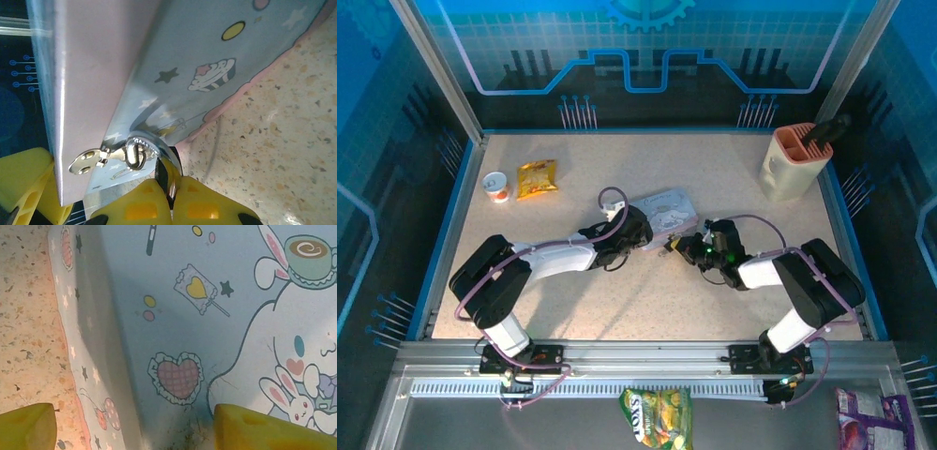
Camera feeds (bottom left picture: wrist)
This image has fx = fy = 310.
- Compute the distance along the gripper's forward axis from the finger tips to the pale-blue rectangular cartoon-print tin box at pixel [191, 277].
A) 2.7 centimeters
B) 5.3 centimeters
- A
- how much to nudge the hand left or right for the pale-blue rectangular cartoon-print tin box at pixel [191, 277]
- 1.9 centimeters to the right
